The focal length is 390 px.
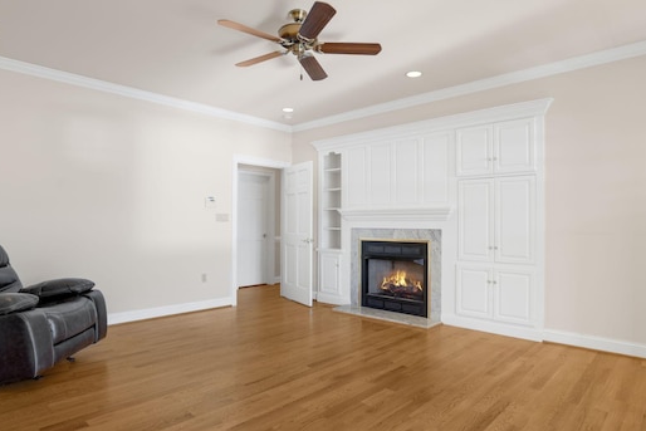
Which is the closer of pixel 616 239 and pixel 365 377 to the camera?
pixel 365 377

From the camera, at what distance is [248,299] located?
627cm

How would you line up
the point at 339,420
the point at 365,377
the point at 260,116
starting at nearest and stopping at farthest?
1. the point at 339,420
2. the point at 365,377
3. the point at 260,116

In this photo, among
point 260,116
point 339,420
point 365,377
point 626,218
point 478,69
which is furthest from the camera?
point 260,116

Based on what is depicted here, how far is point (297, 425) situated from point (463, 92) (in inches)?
158

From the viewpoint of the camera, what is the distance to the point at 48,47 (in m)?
3.68

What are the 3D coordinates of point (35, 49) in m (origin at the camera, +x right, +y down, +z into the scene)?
(-2.67, -1.54, 3.74)

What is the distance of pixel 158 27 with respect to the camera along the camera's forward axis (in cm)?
328

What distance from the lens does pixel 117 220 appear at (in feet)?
15.4

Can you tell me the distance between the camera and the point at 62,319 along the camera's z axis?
297cm

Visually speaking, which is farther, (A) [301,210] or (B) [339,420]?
(A) [301,210]

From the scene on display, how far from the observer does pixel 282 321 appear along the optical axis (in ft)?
15.8

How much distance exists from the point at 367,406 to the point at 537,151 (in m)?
3.08

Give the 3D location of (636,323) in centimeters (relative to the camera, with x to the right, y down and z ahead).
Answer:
(282, 97, 337)

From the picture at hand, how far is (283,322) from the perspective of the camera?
15.5 feet

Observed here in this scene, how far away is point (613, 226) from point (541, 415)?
2137 mm

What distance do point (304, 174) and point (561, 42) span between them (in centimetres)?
352

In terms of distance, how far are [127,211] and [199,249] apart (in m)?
1.04

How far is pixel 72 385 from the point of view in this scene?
112 inches

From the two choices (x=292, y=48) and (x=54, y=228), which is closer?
(x=292, y=48)

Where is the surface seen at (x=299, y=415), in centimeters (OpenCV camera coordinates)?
(-14, 123, 234)

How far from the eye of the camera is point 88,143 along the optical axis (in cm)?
451

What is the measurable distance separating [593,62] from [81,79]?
17.5 feet
